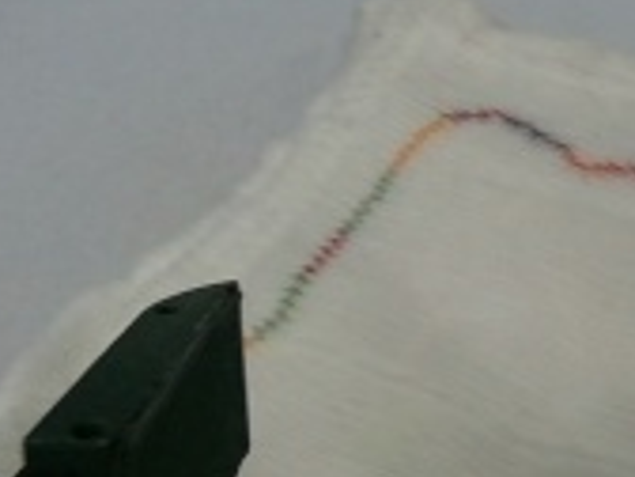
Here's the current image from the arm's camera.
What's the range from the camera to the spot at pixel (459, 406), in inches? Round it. It's 5 inches away.
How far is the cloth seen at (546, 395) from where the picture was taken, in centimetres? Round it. Looks like 13 centimetres.
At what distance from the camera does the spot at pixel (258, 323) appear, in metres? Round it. 0.15 metres from the camera.
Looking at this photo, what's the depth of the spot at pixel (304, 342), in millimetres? Somewhere near 145 millimetres.
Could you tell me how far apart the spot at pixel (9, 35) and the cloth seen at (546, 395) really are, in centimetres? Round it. The distance is about 19 centimetres.
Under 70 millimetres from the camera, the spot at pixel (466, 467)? No
